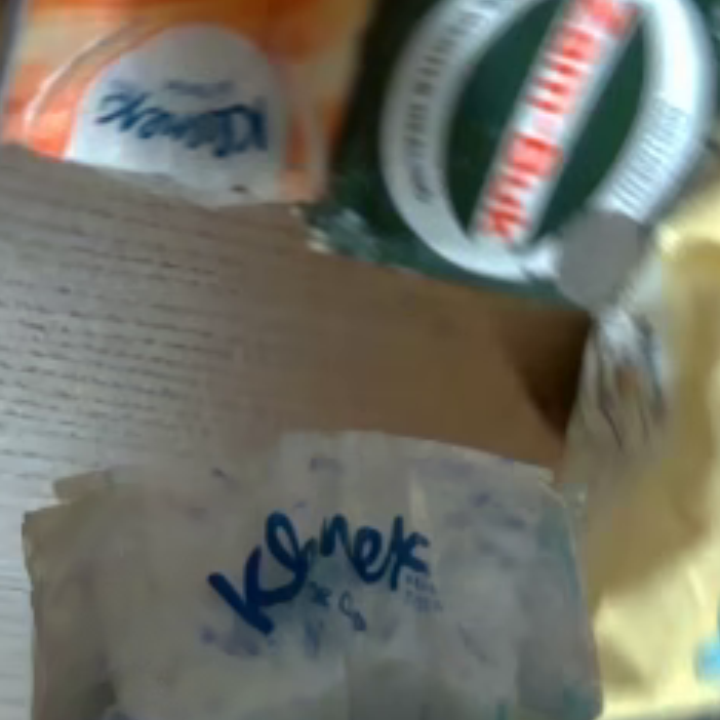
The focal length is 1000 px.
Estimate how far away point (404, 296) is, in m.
0.203
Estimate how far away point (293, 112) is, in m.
0.151
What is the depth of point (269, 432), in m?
0.212
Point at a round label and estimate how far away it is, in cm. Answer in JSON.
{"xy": [620, 1], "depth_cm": 15.4}
